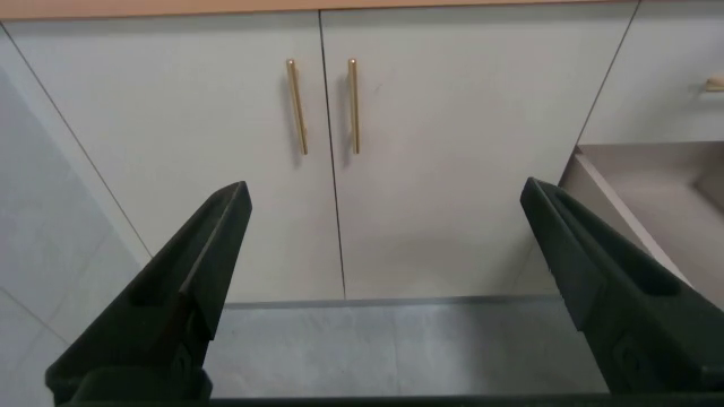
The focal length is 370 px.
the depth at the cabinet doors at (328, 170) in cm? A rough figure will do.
63
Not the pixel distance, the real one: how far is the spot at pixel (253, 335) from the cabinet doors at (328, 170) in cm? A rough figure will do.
57
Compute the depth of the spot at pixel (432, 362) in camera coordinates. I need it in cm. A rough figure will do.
91
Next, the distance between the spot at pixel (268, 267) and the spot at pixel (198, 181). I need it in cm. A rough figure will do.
26
